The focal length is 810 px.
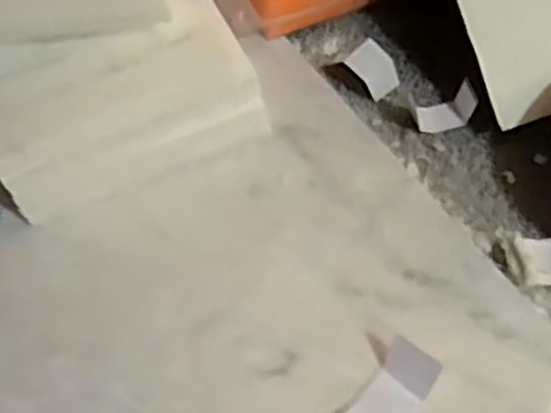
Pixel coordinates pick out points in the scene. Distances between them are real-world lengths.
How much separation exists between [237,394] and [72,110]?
0.172 m

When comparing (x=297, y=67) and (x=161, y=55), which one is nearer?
(x=161, y=55)

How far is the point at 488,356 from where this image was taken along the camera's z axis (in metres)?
0.408

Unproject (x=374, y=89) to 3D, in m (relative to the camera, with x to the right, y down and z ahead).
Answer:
(0.063, -0.074, 0.511)

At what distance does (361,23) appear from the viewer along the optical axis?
550mm

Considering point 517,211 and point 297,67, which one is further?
point 297,67

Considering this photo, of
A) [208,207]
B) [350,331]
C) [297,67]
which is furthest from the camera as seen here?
[297,67]

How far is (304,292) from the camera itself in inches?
17.24

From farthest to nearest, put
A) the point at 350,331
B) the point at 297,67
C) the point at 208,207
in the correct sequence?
the point at 297,67
the point at 208,207
the point at 350,331

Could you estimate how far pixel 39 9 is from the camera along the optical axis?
441 mm

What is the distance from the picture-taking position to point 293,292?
0.439 metres

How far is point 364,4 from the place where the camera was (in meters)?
0.546

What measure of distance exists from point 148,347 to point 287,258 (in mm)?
86

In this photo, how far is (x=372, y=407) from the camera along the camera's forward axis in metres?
0.404

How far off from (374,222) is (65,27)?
0.649 feet

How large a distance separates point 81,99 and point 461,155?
8.80 inches

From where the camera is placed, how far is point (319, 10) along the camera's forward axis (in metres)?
0.536

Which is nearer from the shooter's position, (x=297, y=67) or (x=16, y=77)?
(x=16, y=77)

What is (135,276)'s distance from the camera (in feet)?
1.493

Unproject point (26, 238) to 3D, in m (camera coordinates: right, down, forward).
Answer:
(-0.140, 0.018, 0.480)

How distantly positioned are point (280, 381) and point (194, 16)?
0.203 metres

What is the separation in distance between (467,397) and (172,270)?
6.73 inches

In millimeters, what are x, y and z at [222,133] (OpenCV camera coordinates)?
(-30, -42, 477)
